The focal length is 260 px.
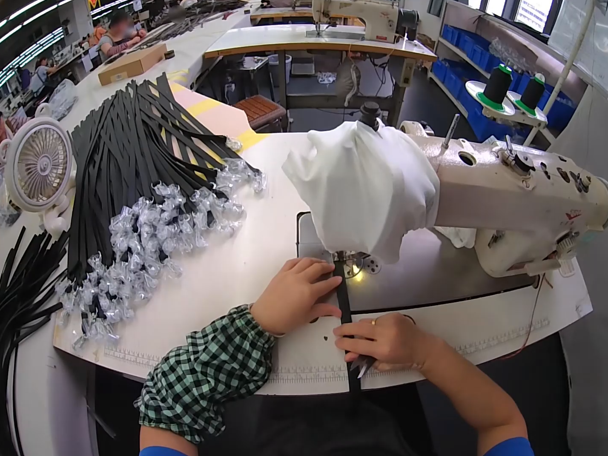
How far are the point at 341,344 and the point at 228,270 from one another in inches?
7.97

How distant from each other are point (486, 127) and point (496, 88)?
1607 mm

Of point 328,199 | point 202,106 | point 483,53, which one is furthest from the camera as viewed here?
point 483,53

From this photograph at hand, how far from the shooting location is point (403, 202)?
187 mm

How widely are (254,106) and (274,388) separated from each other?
116.8 centimetres

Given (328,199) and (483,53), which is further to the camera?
(483,53)

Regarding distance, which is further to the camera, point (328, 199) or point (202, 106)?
point (202, 106)

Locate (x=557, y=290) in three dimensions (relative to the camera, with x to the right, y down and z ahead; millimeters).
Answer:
(549, 143, 355)

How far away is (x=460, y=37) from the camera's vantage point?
1748 mm

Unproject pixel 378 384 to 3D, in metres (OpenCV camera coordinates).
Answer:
(0.098, 0.216, 0.303)

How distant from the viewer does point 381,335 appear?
0.286 metres

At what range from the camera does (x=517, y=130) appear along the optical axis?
1411 mm

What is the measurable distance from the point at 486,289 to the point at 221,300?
17.91 inches

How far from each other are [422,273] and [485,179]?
0.220 metres

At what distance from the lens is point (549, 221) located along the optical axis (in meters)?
0.246

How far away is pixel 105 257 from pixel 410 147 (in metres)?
0.514

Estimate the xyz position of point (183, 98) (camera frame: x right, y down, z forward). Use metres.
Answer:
(-0.412, -0.427, 0.735)

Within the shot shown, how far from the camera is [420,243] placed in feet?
1.393

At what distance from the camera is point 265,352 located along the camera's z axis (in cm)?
29.6

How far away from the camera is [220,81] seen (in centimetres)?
192.0

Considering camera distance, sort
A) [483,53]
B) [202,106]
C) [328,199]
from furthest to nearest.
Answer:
[483,53] > [202,106] > [328,199]

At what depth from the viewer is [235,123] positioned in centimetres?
62.6
